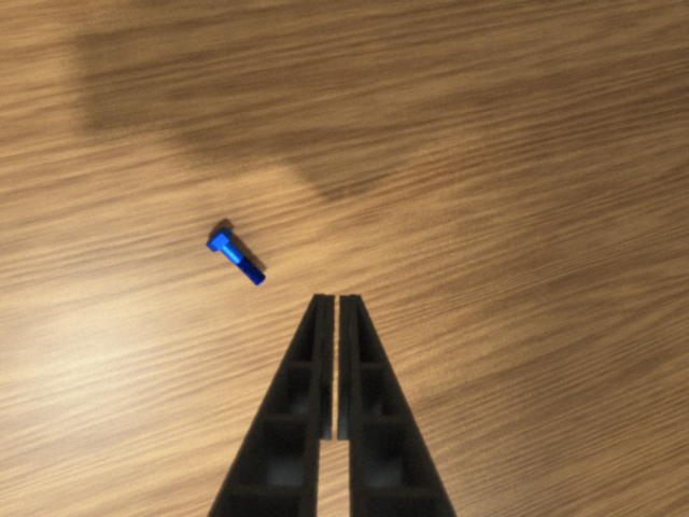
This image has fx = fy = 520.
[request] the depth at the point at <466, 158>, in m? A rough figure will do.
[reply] 0.20 meters, roughly.
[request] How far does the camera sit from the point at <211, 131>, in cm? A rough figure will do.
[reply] The depth is 17 centimeters.
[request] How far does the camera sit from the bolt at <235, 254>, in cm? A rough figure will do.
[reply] The bolt at <235, 254> sits about 17 centimeters away.
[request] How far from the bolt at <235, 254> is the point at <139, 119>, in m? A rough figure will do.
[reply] I get 0.05 meters.
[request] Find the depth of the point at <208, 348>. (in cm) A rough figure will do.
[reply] It's roughly 19 centimeters from the lens.
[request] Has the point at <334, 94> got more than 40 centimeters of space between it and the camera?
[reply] No
